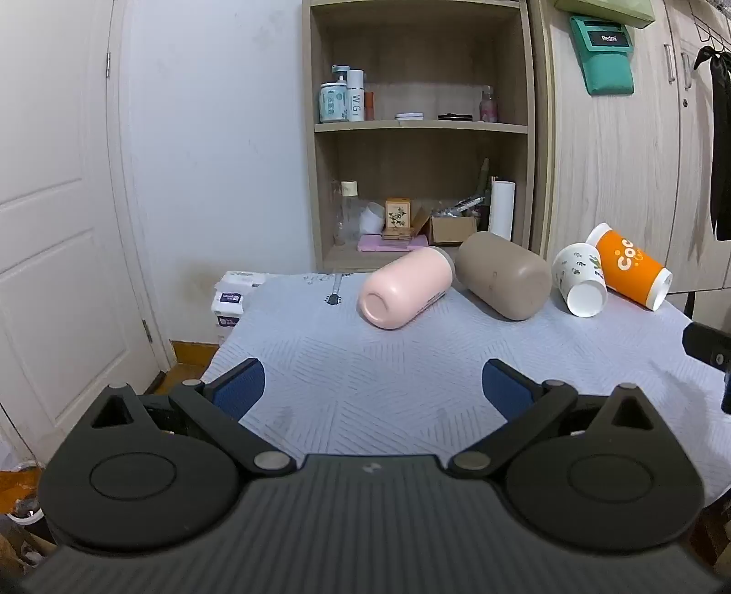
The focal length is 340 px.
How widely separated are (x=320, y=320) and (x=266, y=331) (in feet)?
0.19

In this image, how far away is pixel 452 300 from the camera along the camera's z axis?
38.9 centimetres

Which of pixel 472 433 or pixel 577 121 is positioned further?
pixel 577 121

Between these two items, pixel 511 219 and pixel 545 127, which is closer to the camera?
pixel 545 127

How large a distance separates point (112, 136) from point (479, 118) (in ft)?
4.17

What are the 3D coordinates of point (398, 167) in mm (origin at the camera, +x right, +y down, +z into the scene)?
(82, -326, 922)

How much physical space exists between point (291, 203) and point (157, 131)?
0.62 meters

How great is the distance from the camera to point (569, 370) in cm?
25.6

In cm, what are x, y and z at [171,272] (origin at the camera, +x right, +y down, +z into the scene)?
(-79.6, -4.8, 121.4)

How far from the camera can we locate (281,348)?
30.4 centimetres

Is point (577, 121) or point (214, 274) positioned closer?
point (577, 121)

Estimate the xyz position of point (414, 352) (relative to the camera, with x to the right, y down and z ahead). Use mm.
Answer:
(41, 60, 298)

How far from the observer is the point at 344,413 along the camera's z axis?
0.749 ft

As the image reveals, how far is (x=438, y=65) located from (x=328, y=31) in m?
0.32

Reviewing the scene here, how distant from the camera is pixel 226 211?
1.11m

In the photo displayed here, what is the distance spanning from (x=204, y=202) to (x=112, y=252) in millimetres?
416

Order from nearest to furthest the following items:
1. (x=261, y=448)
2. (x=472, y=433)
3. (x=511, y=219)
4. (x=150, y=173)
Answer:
(x=261, y=448), (x=472, y=433), (x=511, y=219), (x=150, y=173)

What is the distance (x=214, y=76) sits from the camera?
92.4 centimetres

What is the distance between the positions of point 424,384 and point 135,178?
135.0 cm

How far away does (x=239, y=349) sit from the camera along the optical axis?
11.96 inches

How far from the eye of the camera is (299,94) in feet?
3.08

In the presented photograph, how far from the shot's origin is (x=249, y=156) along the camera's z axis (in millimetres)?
1029

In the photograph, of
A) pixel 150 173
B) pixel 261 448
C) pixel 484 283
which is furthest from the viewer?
pixel 150 173
